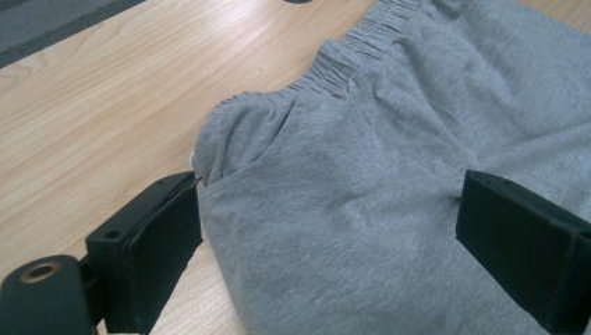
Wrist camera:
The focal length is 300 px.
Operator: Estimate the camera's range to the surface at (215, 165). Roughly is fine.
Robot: 0.19 m.
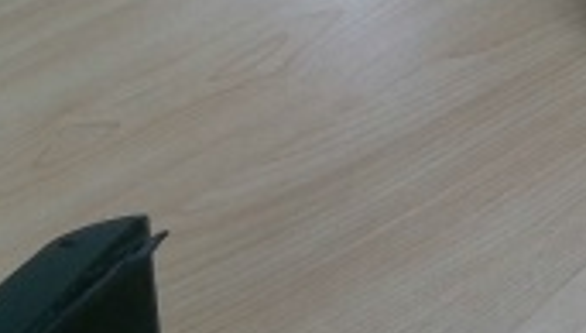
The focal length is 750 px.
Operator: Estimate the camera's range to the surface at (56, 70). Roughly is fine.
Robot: 0.30 m.
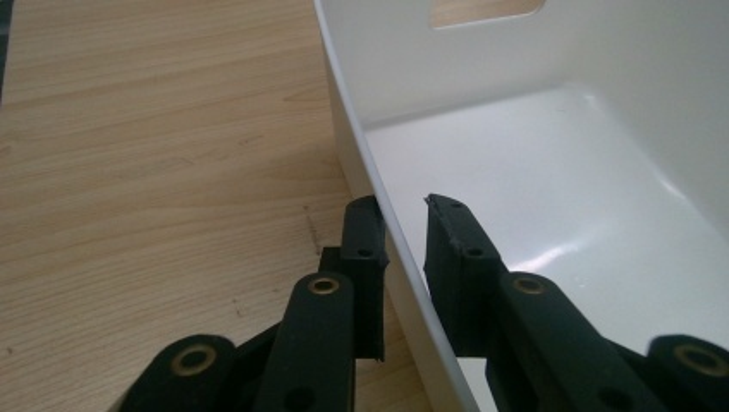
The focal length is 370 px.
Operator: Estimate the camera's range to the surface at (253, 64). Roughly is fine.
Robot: 0.25 m.
